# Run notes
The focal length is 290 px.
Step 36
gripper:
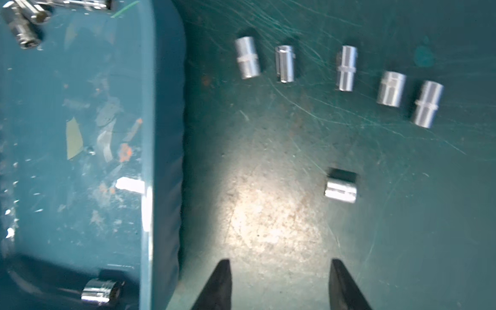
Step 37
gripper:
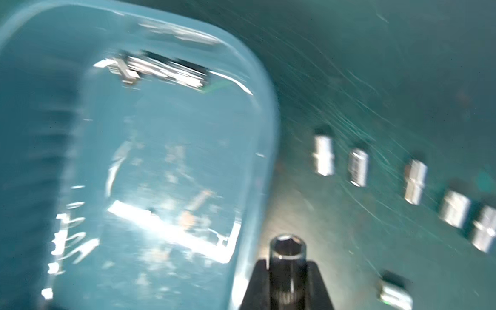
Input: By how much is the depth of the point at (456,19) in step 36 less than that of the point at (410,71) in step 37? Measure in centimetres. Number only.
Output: 2.9
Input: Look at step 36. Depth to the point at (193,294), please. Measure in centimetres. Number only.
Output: 22.7
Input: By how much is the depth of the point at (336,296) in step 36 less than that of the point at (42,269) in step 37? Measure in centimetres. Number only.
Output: 14.6
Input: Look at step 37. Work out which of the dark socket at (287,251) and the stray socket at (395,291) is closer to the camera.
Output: dark socket
